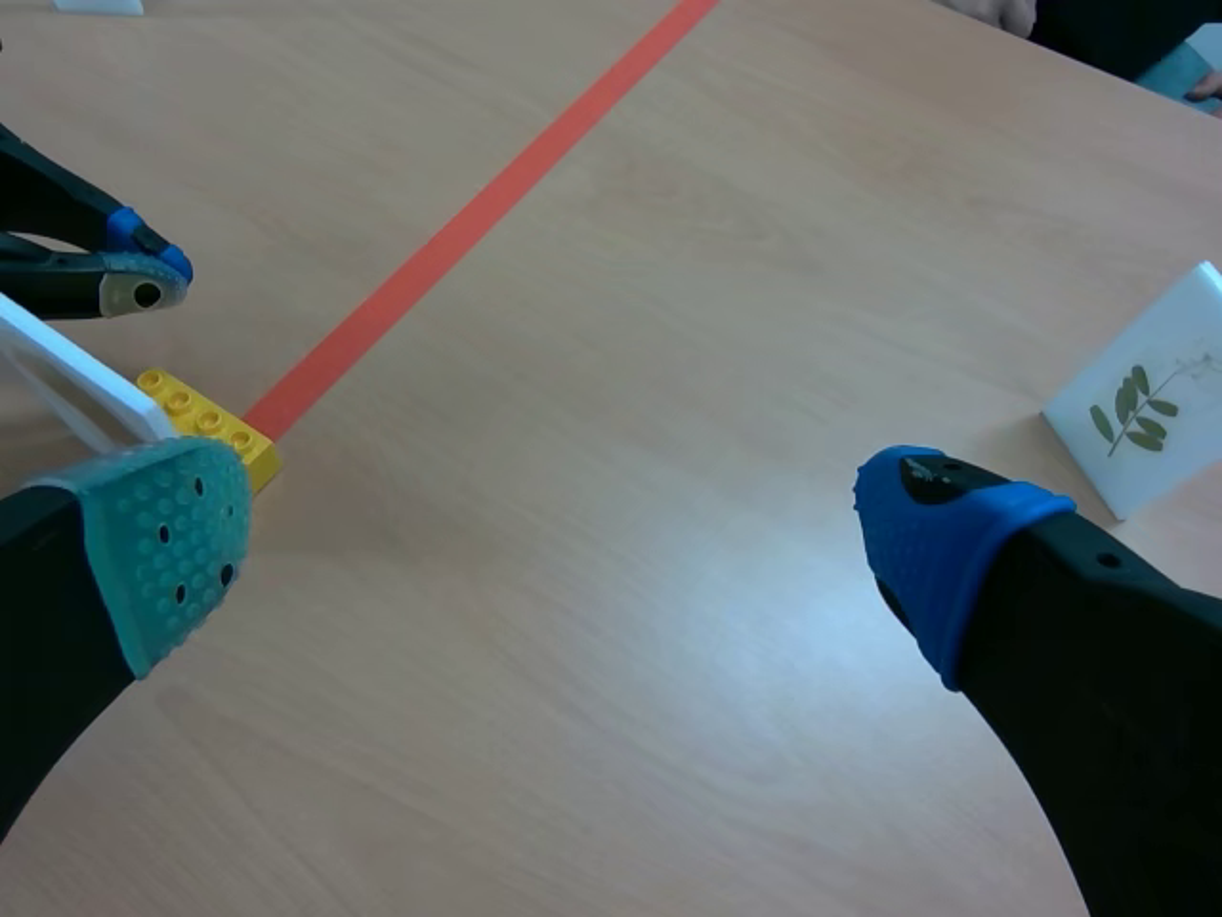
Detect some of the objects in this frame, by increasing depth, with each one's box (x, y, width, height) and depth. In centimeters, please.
1. white plastic panel: [0, 294, 178, 159]; 24.7 cm
2. yellow toy brick: [136, 369, 145, 124]; 29.8 cm
3. white box with leaves: [1044, 264, 178, 256]; 33.3 cm
4. red tape strip: [244, 0, 474, 439]; 34.2 cm

